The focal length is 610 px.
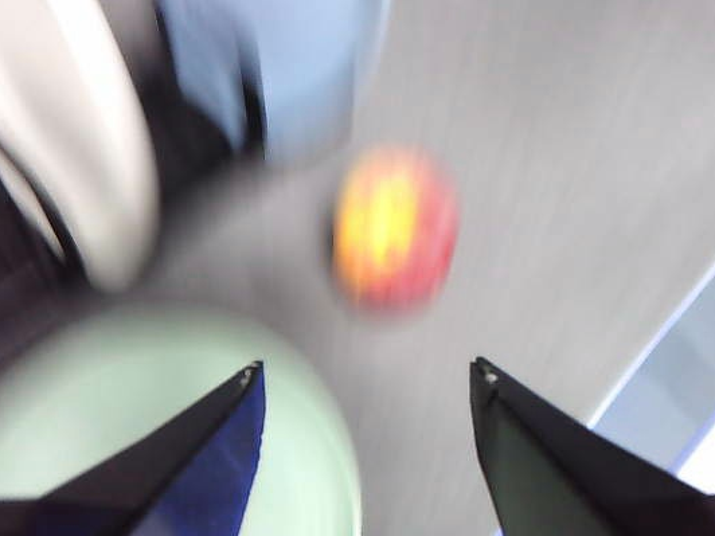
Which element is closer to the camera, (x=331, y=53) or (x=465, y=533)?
(x=465, y=533)

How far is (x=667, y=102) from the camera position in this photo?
1.550ft

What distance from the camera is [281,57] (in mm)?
390

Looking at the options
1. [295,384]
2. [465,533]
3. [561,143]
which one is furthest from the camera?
[561,143]

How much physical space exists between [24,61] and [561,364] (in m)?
0.357

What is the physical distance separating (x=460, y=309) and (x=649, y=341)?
12.3cm

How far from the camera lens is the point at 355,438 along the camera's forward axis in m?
0.351

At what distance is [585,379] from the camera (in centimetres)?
37.7

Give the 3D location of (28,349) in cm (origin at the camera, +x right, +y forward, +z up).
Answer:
(-19.3, 36.5, -4.8)

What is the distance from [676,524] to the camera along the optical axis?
61mm

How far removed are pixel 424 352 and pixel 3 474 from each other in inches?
9.36

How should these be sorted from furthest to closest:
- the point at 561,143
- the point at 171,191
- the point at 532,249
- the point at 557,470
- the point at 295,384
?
the point at 561,143, the point at 532,249, the point at 171,191, the point at 295,384, the point at 557,470

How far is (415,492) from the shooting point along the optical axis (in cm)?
34.1

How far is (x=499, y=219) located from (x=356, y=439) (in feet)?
0.585

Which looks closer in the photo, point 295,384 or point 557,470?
point 557,470

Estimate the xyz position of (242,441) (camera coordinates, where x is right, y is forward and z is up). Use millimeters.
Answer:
(-21, 112, -32)

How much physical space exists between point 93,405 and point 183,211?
12.5cm

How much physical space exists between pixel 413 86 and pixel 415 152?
6.0 centimetres

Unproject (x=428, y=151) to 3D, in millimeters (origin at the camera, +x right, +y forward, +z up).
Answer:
(51, 440, 85)

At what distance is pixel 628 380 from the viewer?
38.3 centimetres

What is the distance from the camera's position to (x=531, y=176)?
17.16 inches

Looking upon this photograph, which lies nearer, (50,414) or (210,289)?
(50,414)

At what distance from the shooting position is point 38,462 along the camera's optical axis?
33.2 cm
